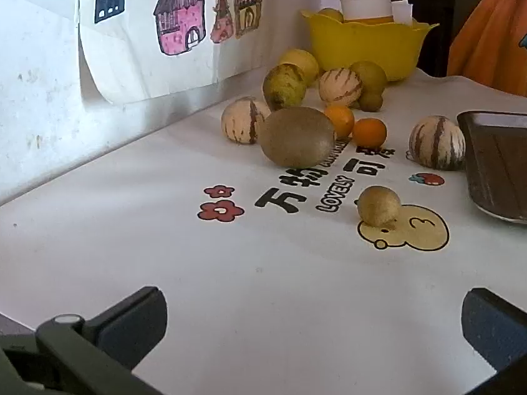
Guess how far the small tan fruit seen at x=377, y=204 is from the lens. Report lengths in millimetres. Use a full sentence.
The depth of the small tan fruit seen at x=377, y=204 is 295 millimeters.
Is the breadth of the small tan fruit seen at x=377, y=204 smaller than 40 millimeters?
yes
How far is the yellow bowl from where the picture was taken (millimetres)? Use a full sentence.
From the viewpoint of this photo, the yellow bowl is 648 millimeters away.
